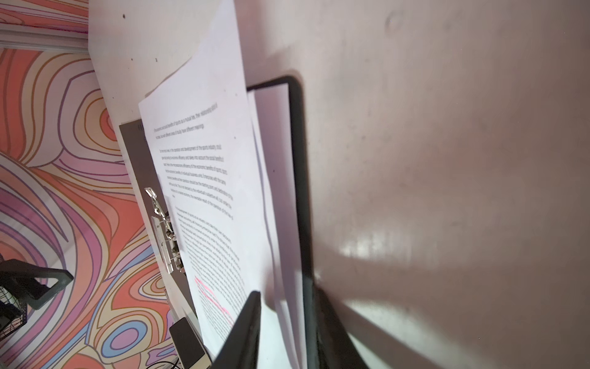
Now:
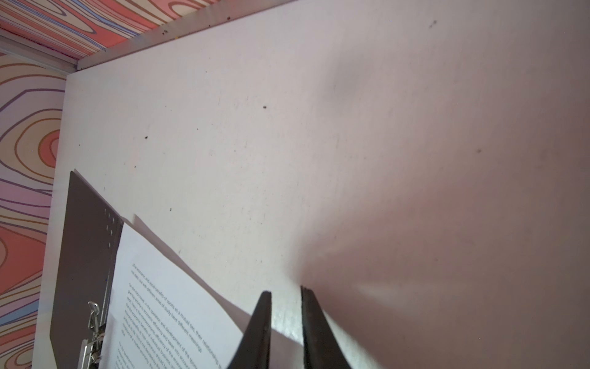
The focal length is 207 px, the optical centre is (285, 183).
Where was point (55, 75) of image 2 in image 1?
[83, 57]
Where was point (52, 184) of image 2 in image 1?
[122, 154]
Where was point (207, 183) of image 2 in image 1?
out of view
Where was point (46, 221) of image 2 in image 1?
[130, 186]
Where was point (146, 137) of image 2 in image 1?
[126, 19]
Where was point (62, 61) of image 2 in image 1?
[80, 39]
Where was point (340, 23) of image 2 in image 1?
out of view
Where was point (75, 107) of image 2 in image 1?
[100, 70]
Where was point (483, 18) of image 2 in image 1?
out of view
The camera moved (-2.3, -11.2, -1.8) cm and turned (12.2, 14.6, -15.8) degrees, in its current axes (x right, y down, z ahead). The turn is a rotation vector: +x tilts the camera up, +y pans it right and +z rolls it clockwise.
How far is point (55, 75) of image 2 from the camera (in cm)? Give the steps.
In image 1: (83, 57)
Lens distortion: small, but non-square pixels can throw off triangulation
Estimated depth ≈ 48.2 cm
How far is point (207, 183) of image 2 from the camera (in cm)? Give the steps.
In image 1: out of view, so can't triangulate
Estimated depth ≈ 15.5 cm
